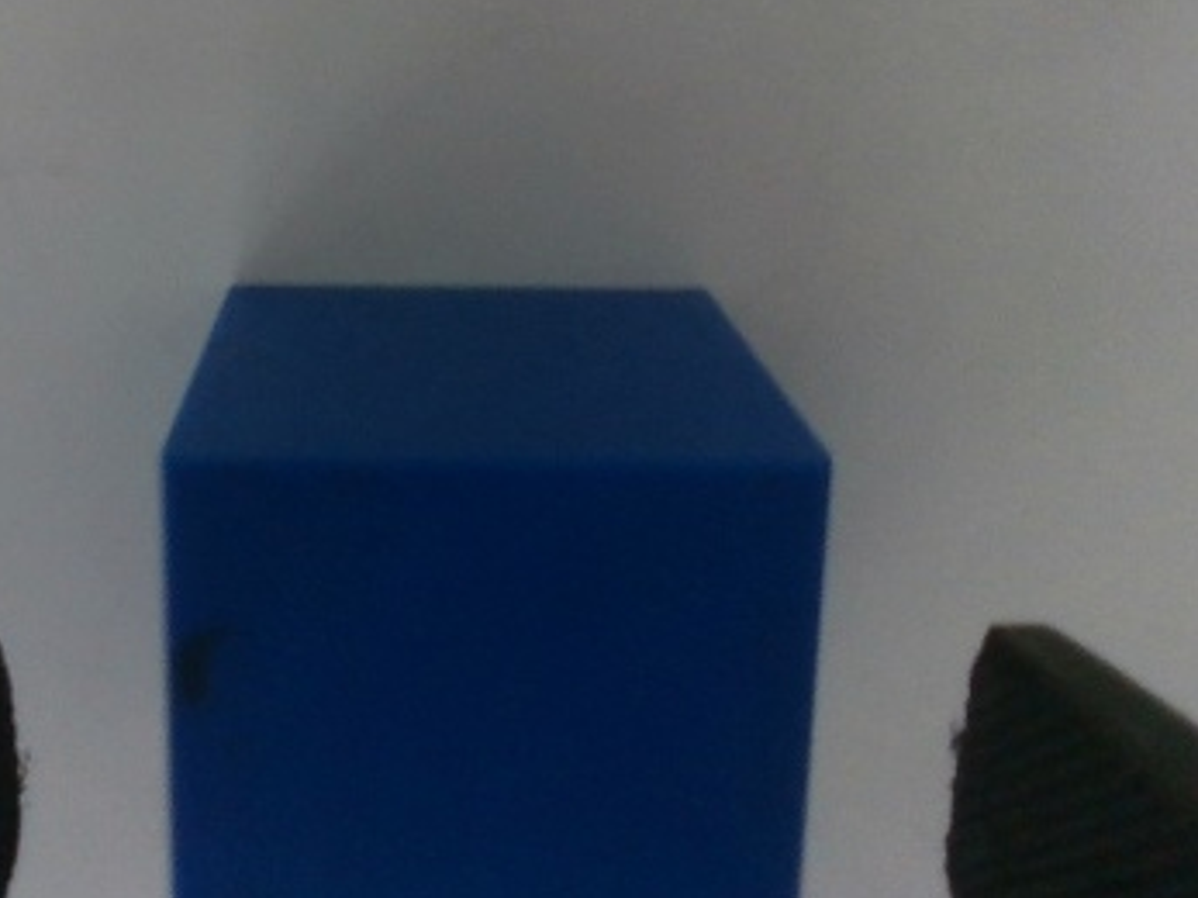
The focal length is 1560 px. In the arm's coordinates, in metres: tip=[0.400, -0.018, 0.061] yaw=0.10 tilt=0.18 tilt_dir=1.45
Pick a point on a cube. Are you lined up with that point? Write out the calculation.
Cube: pixel (488, 602)
Where the gripper would land: (476, 744)
Error right in the picture: about 0.001 m
Error up in the picture: about 0.012 m
Picture right, in the arm's axes = (cos(yaw), sin(yaw)) = (cos(0.10), sin(0.10)) = (0.995, 0.100)
Picture up, in the arm's axes = (-sin(yaw), cos(yaw)) = (-0.100, 0.995)
Move = error right * picture right + error up * picture up = 0.001 * (0.995, 0.100) + 0.012 * (-0.100, 0.995) = (0.000, 0.012) m
New position = tip + move = (0.400, -0.018) + (0.000, 0.012) = (0.400, -0.006) m
Distance to move = sqrt(0.000^2 + 0.012^2) = 0.012 m
Lined up (within 0.02 m)? 0.012 < 0.02, so yes
